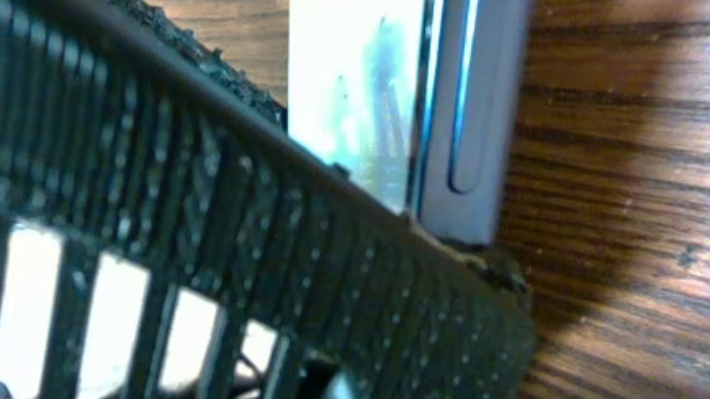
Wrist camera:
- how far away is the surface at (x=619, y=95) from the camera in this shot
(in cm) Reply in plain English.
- 7.9 cm.
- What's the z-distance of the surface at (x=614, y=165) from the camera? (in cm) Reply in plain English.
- About 8.1 cm.
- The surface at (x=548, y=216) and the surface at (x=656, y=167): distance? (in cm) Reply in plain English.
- Approximately 1.7 cm.
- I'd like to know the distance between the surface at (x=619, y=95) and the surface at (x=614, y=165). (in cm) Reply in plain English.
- Straight line: 1.0 cm.
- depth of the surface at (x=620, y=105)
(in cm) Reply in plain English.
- The surface at (x=620, y=105) sits about 7.9 cm away.
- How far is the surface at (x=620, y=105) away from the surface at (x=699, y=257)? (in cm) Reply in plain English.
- The distance is about 2.3 cm.
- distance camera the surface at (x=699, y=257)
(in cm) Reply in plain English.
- 7.6 cm from the camera.
